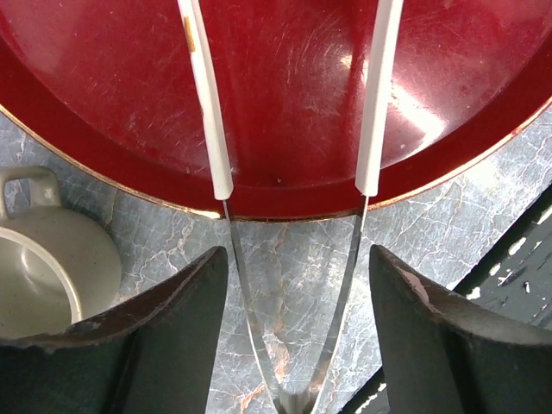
Would a leftward move of the gripper carry it toward the red plate near (76, 64)? (yes/no)
Answer:
Yes
To be centred horizontally in the shot, must the small beige mug near (25, 266) move to the right or to the left?
Answer:
Right
Tell me if the red plate near (76, 64) is up or down from the small beige mug near (25, 266) in this photo.
Answer:
Up
